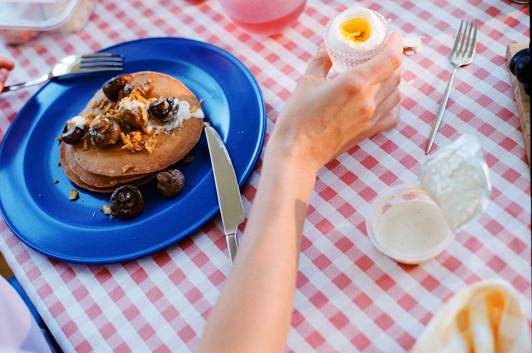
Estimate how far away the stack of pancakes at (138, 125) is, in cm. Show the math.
Opposite edges: (62, 130), (201, 129)
Actual size: about 12.5 cm
Apparent size = sqrt((201 - 62)^2 + (130 - 129)^2) = 139 px
Focal length: about 740 px
Depth = focal length * actual size / apparent size = 740 * 12.5 / 139 = 66.5 cm
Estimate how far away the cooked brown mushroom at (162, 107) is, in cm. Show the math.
Opposite edges: (149, 108), (178, 108)
Actual size: about 2.6 cm
Apparent size = 178 - 149 = 29 px
Depth = focal length * actual size / apparent size = 740 * 2.6 / 29 = 66.3 cm
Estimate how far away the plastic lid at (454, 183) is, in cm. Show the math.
Opposite edges: (438, 150), (482, 212)
Actual size: about 5.3 cm
Apparent size = sqrt((482 - 438)^2 + (212 - 150)^2) = 76 px
Depth = focal length * actual size / apparent size = 740 * 5.3 / 76 = 51.6 cm
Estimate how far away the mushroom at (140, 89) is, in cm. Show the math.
Opposite edges: (123, 91), (154, 87)
Actual size: about 2.9 cm
Apparent size = sqrt((154 - 123)^2 + (91 - 87)^2) = 31 px
Depth = focal length * actual size / apparent size = 740 * 2.9 / 31 = 69.2 cm
